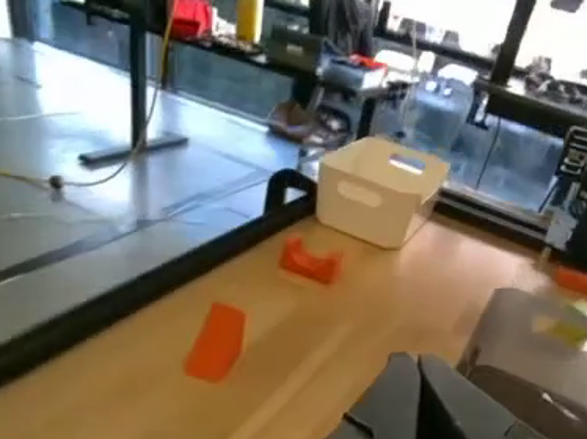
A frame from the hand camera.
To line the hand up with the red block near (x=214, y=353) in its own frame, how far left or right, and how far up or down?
left: 13.2 cm, down: 13.1 cm

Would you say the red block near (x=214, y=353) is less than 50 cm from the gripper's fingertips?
yes

